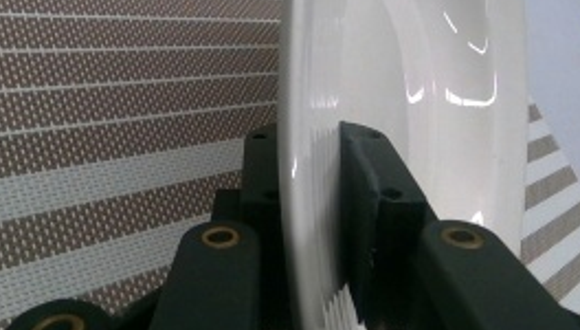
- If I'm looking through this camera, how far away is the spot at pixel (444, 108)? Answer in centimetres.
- Around 20.5 cm.
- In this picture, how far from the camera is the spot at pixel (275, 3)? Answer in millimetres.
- Around 211 mm.
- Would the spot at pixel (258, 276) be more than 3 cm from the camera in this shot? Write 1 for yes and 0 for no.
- 1
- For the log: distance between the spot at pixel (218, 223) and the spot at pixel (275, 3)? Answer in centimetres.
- Around 15.6 cm.
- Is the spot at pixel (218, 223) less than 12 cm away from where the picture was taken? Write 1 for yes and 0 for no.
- 1
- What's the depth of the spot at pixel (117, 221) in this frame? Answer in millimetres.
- Around 130 mm.
